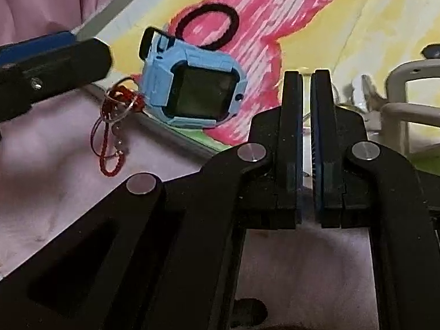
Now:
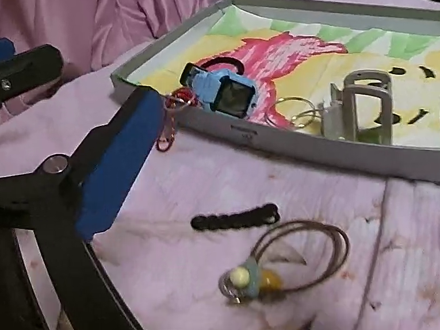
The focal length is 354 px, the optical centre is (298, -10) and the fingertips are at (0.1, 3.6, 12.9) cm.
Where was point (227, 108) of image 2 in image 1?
[194, 109]
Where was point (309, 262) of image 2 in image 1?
out of view
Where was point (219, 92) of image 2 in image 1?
[173, 90]
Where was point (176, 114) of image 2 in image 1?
[118, 122]
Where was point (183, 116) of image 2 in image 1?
[135, 121]
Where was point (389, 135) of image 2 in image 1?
out of view
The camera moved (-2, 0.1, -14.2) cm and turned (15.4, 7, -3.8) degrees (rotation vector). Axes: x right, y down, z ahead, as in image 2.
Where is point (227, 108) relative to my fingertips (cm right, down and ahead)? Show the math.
In image 1: (194, 109)
Lens distortion: large, but it mostly cancels out here
Without the rotation = (194, 109) rotated by (-15.4, -7, 3.8) degrees = (113, 228)
Parallax in y = 228 - 108 = 120 px
Pixels from centre = 228 - (-10) = 238 px
Depth = (focal length * move down - pixels from centre * move ahead) / parallax = (354 * 0.1 - 238 * (-14.2)) / 120 = (35.4 - (-3379.6)) / 120 = 3415 / 120 = 28.5 cm
Right of the camera ≈ -6.0 cm
Down from the camera ≈ 10.0 cm
From the fingertips = (right, down, depth) - fingertips = (-6.0, 10.0, 28.5) - (0.1, 3.6, 12.9) = (-6.1, 6.4, 15.6) cm
Between the fingers? no
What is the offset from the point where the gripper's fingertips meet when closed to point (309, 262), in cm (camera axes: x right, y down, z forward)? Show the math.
In image 1: out of view, so can't triangulate
Depth ≈ 16.2 cm
Right of the camera ≈ 0.6 cm
Down from the camera ≈ 15.9 cm
From the fingertips = (right, down, depth) - fingertips = (0.6, 15.9, 16.2) - (0.1, 3.6, 12.9) = (0.5, 12.3, 3.3) cm
Between the fingers? no
